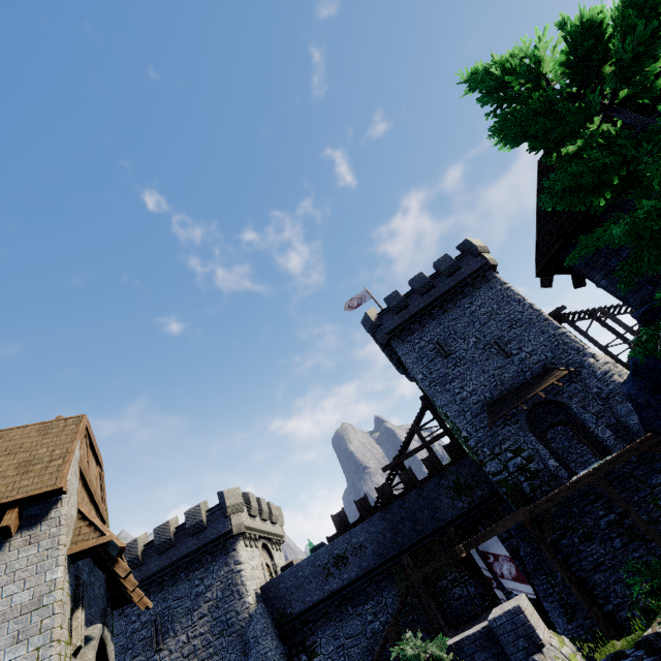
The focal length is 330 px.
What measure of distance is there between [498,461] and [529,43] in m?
20.5

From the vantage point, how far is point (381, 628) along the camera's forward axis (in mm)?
20500

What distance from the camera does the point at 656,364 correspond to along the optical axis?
523 cm

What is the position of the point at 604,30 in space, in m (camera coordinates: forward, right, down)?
(5.71, 4.74, -5.19)

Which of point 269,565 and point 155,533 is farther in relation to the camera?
point 269,565

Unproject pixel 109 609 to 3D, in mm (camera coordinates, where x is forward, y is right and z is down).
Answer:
(9523, -6354, 8050)

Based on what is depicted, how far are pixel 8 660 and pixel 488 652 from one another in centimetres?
1027

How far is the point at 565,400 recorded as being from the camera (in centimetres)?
2016

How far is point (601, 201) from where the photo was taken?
5688 mm

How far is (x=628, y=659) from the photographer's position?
415cm

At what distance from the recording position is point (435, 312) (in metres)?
26.5

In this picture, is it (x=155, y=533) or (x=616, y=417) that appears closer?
(x=616, y=417)

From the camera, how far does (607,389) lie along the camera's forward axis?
19.4 m

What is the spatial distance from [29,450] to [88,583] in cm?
354

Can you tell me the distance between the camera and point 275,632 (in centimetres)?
2141

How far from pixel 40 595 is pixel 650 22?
13.6 metres

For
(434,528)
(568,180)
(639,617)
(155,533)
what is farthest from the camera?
(155,533)

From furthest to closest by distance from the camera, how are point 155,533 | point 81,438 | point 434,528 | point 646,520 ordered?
point 155,533 → point 434,528 → point 646,520 → point 81,438

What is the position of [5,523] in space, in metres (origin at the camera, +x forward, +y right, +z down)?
(6.04, -5.94, 3.52)

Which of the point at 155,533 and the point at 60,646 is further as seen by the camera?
the point at 155,533

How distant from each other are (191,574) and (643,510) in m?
27.7

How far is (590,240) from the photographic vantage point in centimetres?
604

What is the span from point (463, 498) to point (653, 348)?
796 inches
